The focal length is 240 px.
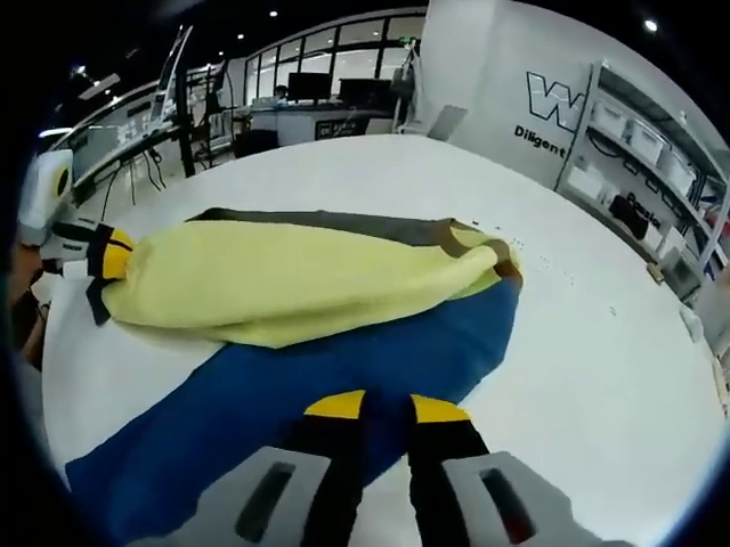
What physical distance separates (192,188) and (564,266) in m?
0.59

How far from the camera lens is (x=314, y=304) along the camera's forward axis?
0.13 m

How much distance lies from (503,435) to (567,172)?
1843mm

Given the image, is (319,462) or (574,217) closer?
(319,462)

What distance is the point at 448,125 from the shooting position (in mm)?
1561

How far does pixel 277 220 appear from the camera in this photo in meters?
0.23

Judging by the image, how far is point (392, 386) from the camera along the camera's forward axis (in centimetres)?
12.0

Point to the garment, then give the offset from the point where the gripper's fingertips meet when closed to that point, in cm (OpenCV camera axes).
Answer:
(309, 299), offset (-5.0, -4.8, 0.2)

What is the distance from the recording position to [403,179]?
14.52 inches

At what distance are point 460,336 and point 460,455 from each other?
3.61 inches

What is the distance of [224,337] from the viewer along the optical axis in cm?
12.2

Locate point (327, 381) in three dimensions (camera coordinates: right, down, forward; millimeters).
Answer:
(-28, 51, 119)

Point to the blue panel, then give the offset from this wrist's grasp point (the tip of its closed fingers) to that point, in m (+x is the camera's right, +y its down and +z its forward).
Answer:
[342,369], offset (-0.032, -0.009, -0.003)

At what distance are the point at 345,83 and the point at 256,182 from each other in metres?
3.44

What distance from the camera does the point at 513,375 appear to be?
139 mm

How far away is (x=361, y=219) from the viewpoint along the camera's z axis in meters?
0.25

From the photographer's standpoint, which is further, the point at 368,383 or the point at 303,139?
the point at 303,139

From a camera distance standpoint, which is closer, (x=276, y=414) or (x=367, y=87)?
(x=276, y=414)

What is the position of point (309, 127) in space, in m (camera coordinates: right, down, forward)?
(-0.569, -1.283, 1.581)
